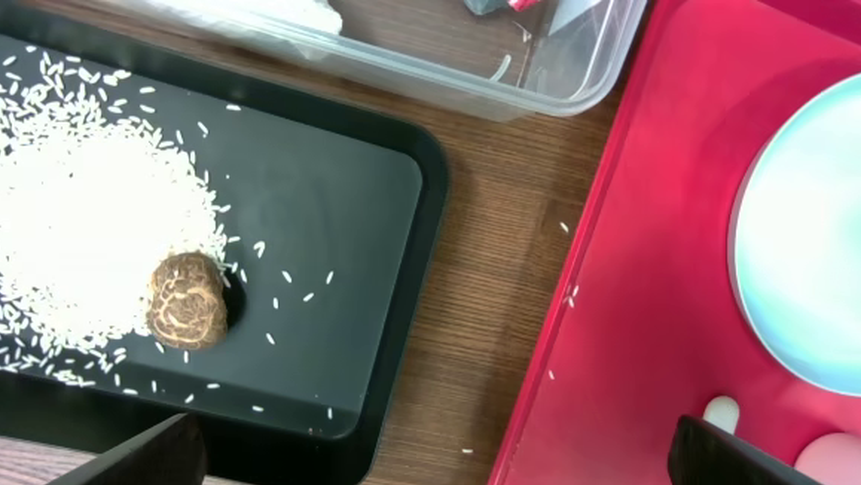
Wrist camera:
Operator: what's the forward distance to the light-blue plate at pixel (824, 223) from the fingertips along the approach axis
Robot: Along where the gripper points, the separation between its tips and the light-blue plate at pixel (824, 223) is 19.8 centimeters.
Operator: Work out how far left or right the red tray at pixel (650, 348) is from the claw.
Robot: The lateral move that lines the hand up with the red tray at pixel (650, 348) is 12.6 centimeters to the right.
Operator: Is the gripper more to the left than the light-blue plate at pixel (824, 223) is?
Robot: yep
Operator: How far does the hand have to reach forward to get level with the red tray at pixel (650, 348)?
Robot: The gripper's remaining advance to be level with the red tray at pixel (650, 348) is 16.7 centimeters.
